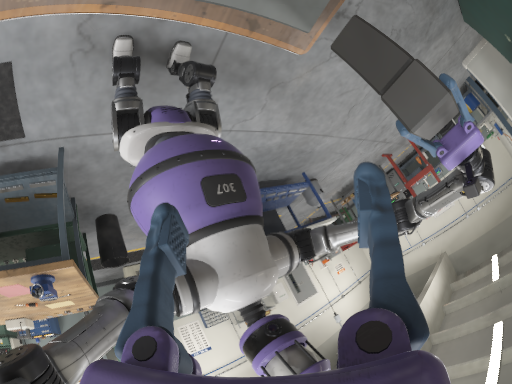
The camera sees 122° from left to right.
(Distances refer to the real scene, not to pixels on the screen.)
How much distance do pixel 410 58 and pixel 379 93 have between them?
0.064m

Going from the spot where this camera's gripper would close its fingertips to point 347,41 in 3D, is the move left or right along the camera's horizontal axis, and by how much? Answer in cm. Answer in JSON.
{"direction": "right", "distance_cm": 12.6}

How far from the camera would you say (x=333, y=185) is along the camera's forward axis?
494.9 centimetres

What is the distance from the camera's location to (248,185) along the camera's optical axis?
2.118ft

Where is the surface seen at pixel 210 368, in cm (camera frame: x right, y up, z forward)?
(-92.1, -357.3, 388.1)

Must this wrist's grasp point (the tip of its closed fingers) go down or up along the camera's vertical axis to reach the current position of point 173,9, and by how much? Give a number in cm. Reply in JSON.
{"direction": "up", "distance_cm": 29.4}

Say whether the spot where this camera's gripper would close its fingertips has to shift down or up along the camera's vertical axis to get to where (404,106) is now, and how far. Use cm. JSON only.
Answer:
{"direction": "up", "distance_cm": 10.7}

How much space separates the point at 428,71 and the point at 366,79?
0.087m

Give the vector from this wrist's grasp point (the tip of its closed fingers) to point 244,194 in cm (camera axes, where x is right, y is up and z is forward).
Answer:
(-3.4, 0.0, 47.6)

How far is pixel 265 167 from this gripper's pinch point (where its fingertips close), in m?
2.759

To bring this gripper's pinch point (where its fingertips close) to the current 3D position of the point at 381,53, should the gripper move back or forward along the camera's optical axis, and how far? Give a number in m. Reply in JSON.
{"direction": "forward", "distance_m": 0.107}

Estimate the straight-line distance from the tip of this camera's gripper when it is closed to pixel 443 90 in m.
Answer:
0.239

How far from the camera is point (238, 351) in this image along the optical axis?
14.278 ft

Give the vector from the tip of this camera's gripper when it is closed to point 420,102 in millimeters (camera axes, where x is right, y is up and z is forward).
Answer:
(183, 109, 80)

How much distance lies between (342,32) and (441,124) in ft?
0.633

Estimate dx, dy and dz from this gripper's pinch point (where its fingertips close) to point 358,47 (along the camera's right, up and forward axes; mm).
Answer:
(136, 205, 131)

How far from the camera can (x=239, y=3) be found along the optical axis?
8.69 inches

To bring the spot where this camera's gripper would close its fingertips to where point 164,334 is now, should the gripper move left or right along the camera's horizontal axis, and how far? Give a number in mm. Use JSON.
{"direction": "left", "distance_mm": 33}

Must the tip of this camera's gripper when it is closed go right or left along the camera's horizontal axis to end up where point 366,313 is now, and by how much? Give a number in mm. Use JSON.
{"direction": "right", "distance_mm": 24}

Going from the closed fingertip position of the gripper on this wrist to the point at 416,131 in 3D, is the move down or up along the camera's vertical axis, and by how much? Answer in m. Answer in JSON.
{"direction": "up", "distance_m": 0.078}
